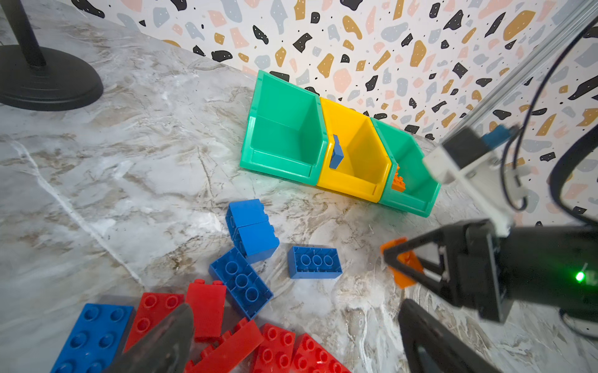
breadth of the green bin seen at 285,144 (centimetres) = 11.8
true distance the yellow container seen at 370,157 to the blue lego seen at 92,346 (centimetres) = 41.3
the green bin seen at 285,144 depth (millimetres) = 398
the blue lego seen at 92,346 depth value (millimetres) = 142
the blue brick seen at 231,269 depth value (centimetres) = 21.3
